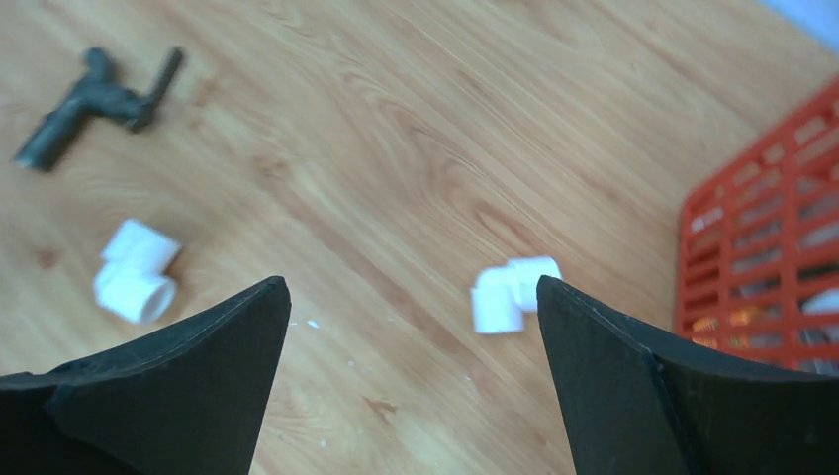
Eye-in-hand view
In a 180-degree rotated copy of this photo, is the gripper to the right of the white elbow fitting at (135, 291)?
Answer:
no
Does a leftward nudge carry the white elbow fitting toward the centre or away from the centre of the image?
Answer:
away from the centre
